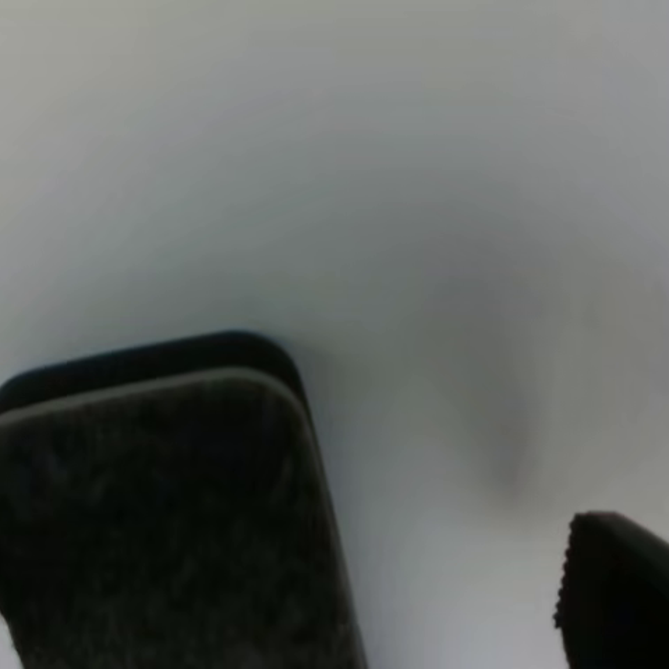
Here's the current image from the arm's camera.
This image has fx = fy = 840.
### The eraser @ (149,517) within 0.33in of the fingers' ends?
No

